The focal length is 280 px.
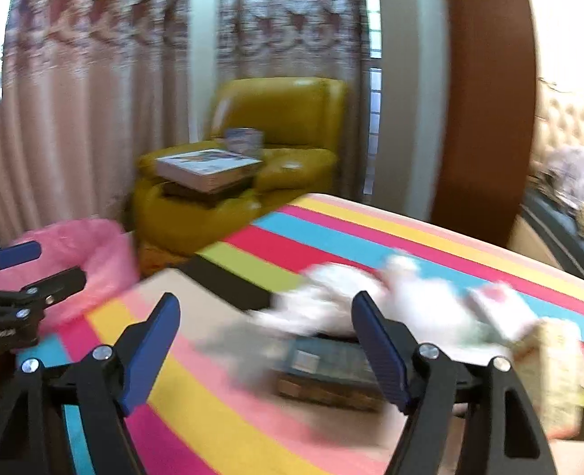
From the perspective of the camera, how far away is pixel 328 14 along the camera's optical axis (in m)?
1.314

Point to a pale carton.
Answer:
[555, 375]

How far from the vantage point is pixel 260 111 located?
1.452 meters

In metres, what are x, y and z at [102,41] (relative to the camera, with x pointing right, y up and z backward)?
(-0.863, 0.914, -0.817)

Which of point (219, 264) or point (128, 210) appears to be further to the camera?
point (128, 210)

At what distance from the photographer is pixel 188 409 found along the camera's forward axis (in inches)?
6.91

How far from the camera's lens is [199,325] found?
0.258m

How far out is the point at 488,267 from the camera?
1.128ft

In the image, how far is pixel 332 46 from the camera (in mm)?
1419

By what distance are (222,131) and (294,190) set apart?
2.846 ft

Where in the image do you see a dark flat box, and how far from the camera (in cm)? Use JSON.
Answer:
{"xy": [326, 370], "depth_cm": 17.6}

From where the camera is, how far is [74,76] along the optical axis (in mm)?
735

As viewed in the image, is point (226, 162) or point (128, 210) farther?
point (128, 210)

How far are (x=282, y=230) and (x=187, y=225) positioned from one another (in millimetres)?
724

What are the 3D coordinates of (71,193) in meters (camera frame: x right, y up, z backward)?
(-0.957, 0.185, -0.921)

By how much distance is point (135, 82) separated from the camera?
3.666 ft

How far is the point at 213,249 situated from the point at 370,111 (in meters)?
1.482

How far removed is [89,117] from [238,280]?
1.183 m

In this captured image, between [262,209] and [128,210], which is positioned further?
[128,210]
